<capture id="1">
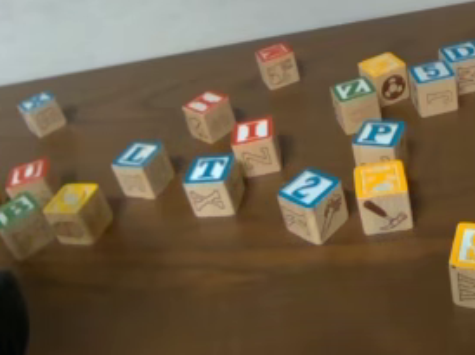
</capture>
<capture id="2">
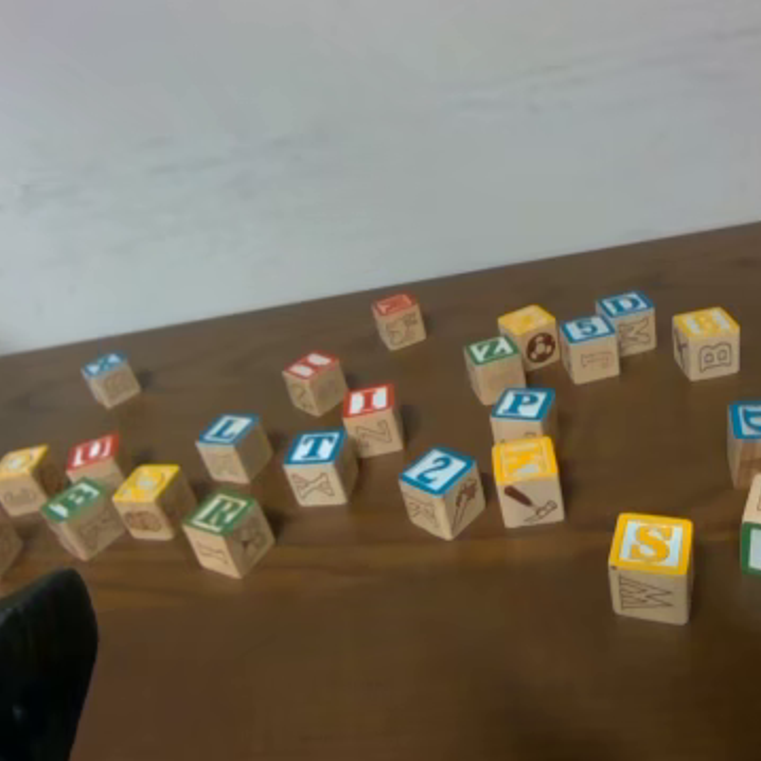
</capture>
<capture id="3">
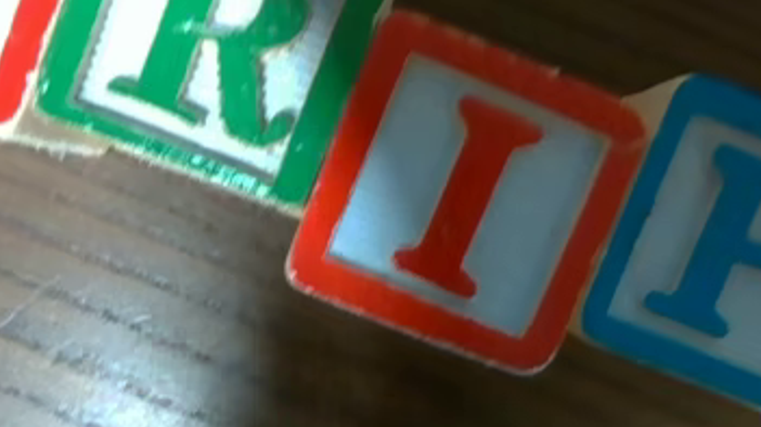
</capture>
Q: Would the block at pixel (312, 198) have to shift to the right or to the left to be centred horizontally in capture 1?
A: Left
